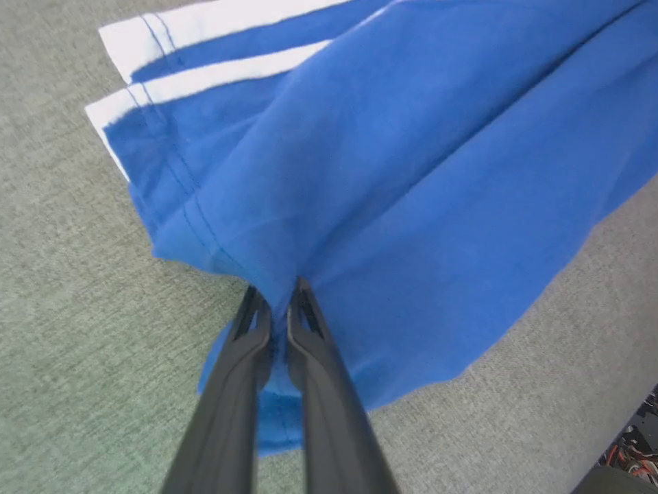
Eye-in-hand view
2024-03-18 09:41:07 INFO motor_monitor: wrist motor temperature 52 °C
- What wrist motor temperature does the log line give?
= 52 °C
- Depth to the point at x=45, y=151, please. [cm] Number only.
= 11.9
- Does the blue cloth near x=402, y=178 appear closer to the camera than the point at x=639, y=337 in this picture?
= Yes
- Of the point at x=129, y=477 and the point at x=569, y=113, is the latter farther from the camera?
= Yes
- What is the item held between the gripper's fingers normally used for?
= It is a piece of fabric, normally used for wiping, drying or covering things.
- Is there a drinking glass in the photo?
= No, there is no drinking glass in view.
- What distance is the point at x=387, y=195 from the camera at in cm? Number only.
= 12.2
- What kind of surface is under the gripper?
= A plain greyish, speckled surface.
